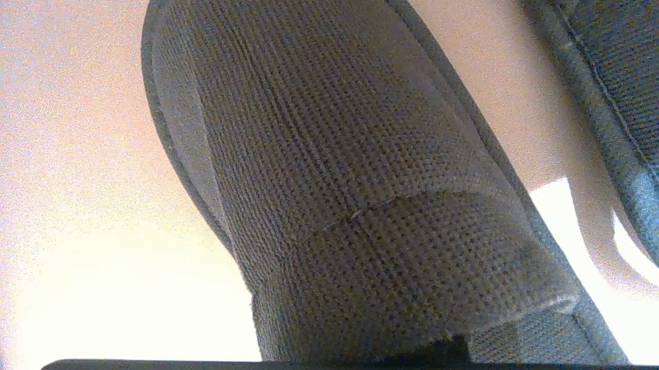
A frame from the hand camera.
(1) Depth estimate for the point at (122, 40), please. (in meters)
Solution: Approximately 0.148 m.
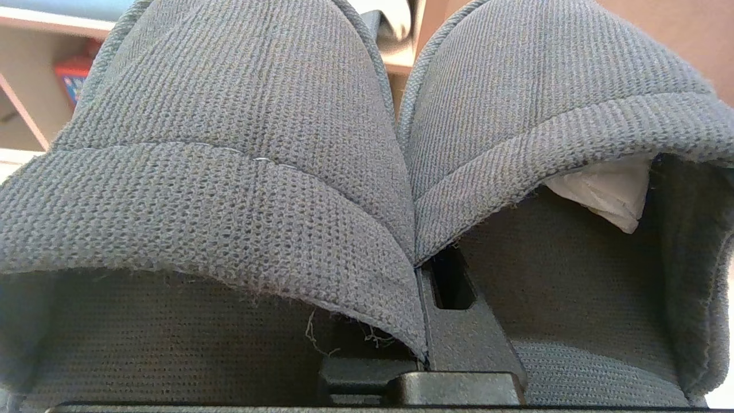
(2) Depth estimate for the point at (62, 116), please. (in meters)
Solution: Approximately 0.834 m.
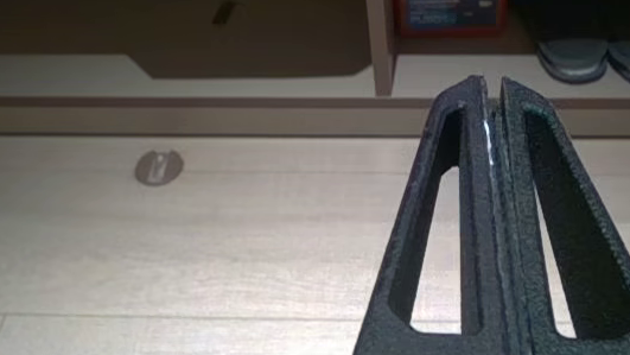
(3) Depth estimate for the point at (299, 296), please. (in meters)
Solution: Approximately 0.840 m.
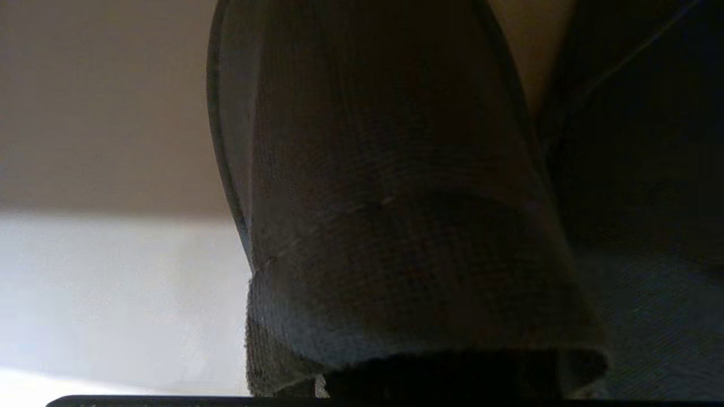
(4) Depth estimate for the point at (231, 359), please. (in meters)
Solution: Approximately 0.185 m.
